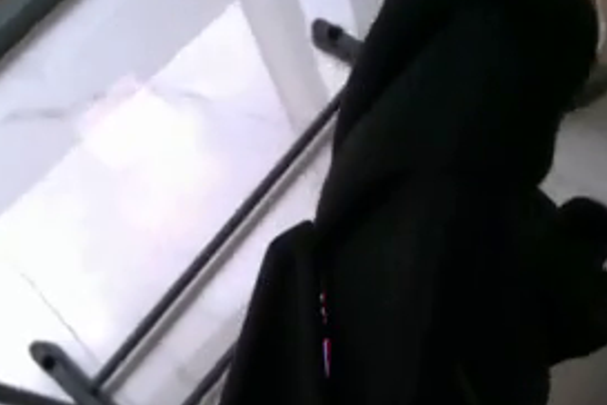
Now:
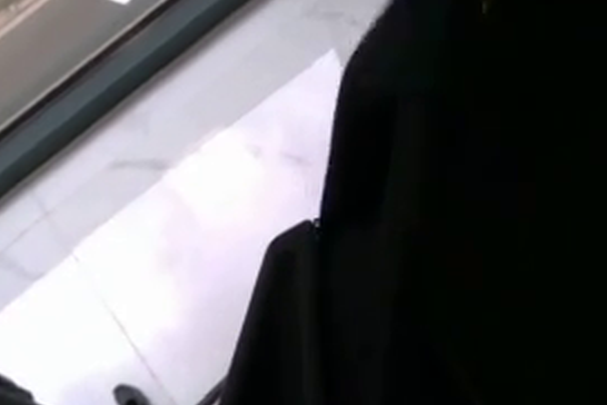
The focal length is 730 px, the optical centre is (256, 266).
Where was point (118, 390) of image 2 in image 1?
[34, 347]
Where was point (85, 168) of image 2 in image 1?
out of view
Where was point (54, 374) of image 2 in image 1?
out of view
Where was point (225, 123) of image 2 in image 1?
[120, 65]
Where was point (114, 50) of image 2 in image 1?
out of view
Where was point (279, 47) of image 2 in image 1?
out of view
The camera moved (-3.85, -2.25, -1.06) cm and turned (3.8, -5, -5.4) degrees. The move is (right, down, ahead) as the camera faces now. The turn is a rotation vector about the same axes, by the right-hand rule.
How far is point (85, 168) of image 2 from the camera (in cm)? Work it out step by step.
Match in image 1: out of view, so can't triangulate
Depth: about 142.2 cm
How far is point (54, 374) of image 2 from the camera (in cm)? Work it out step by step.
Match in image 1: out of view, so can't triangulate
Depth: about 125.3 cm
